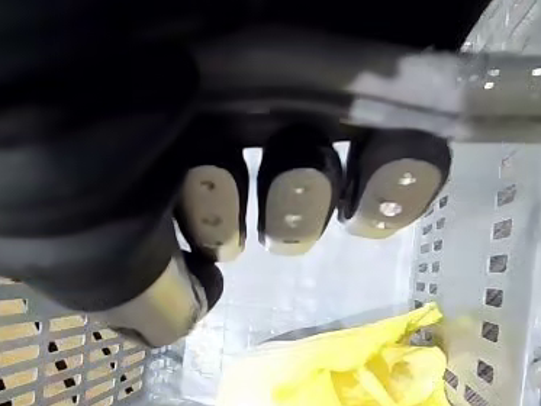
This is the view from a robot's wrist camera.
Which one is more distant from the lens: the basket handle at (530, 86) or the point at (234, 324)? -> point at (234, 324)
Which one is more distant from the lens: the point at (97, 234) or the point at (87, 354)? -> point at (87, 354)
Which one is more distant from the lens: the point at (386, 251) or the point at (150, 31)? -> point at (386, 251)
